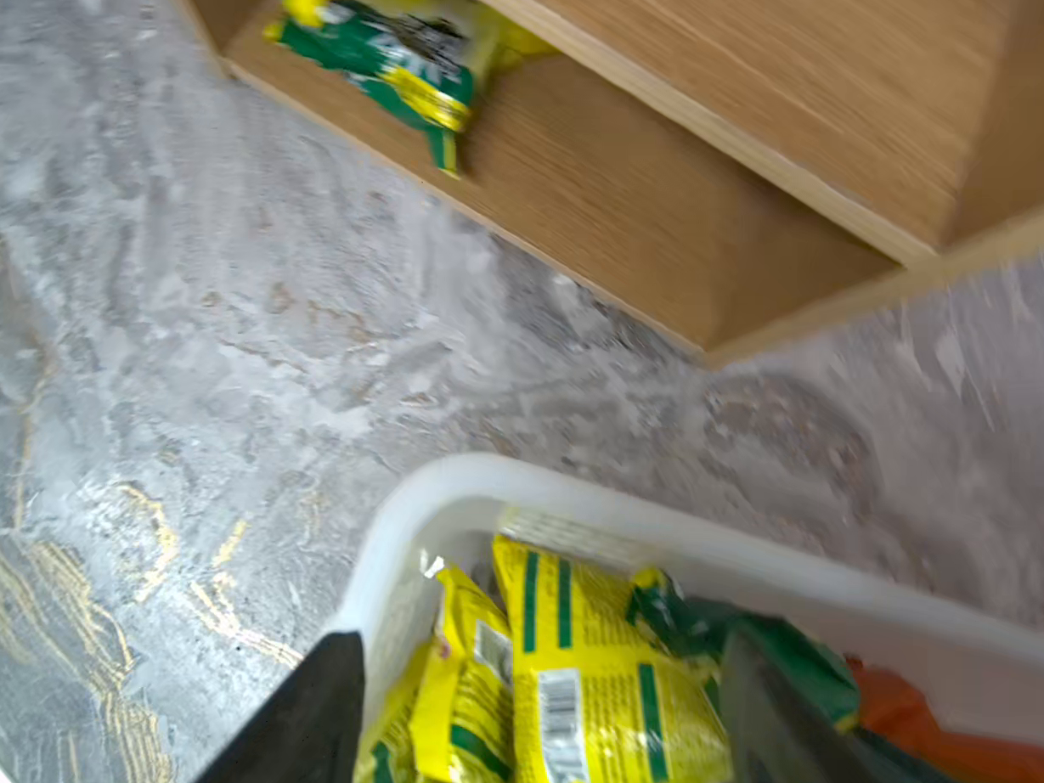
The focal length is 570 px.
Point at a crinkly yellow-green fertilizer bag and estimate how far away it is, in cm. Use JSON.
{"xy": [622, 741], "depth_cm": 19.2}
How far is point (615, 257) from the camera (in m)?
0.324
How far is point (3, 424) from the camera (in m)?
0.271
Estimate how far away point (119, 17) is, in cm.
32.0
